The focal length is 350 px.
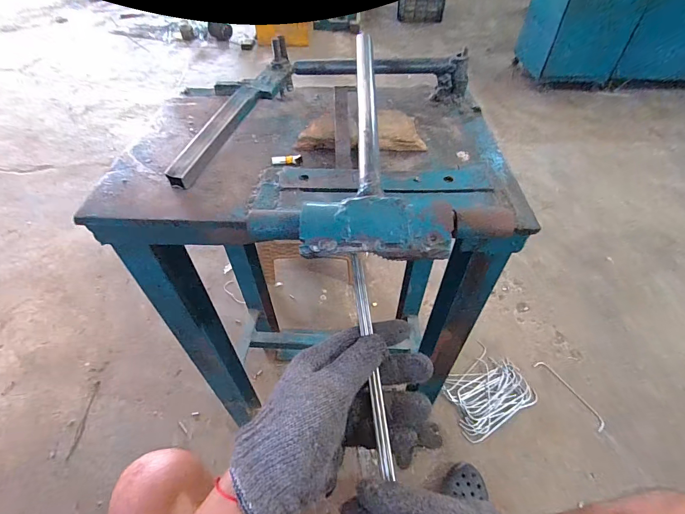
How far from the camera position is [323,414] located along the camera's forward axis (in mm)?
239

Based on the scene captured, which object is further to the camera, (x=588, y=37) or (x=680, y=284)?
(x=588, y=37)

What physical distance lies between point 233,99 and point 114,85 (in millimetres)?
2179

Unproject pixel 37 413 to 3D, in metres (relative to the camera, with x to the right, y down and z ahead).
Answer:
(-0.773, 0.397, 0.895)

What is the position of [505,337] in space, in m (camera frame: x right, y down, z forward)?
(0.484, 0.240, 1.048)

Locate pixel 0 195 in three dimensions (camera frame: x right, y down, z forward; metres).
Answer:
(-1.337, -0.242, 1.381)

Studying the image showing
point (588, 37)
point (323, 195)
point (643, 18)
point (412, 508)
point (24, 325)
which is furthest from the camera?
point (588, 37)

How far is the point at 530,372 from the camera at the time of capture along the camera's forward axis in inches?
37.79

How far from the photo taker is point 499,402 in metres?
0.907

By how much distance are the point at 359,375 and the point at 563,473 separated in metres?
0.867

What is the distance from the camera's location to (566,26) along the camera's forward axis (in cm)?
176.1

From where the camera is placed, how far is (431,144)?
40.8cm

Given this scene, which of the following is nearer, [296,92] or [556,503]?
[296,92]

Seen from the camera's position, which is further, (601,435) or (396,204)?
(601,435)

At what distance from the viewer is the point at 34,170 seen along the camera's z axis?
142.3 cm

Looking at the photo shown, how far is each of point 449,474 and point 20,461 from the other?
39.08 inches

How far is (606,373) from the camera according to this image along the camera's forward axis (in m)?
0.986

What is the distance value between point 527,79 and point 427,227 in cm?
235.1

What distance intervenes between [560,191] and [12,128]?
2.518 meters

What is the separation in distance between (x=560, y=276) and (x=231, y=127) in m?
1.208

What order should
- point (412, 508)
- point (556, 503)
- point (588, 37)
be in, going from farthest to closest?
1. point (588, 37)
2. point (556, 503)
3. point (412, 508)

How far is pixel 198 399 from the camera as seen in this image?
36.01 inches

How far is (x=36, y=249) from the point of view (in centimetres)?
121.7
